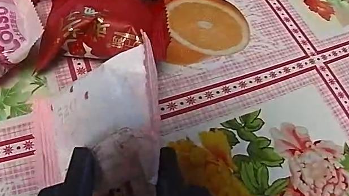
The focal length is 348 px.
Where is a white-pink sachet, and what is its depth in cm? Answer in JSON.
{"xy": [105, 105], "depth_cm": 11.8}
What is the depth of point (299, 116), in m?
0.151
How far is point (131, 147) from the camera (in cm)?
11.2
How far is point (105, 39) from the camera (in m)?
0.151
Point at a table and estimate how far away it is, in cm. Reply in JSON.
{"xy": [325, 49], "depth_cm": 17.6}
